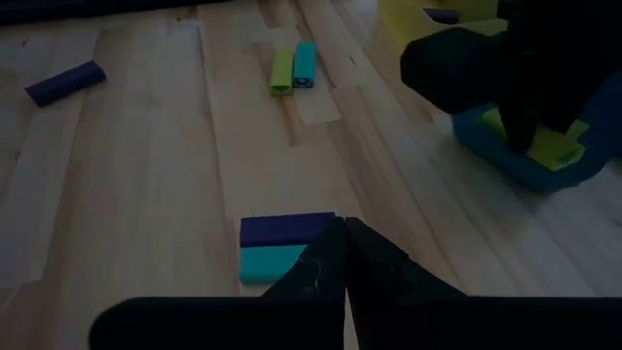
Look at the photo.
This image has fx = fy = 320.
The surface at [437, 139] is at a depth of 32.7 cm.
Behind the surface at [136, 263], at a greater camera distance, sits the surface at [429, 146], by 7.9 cm.
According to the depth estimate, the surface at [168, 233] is 25.9 cm from the camera.
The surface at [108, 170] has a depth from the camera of 29.6 cm.
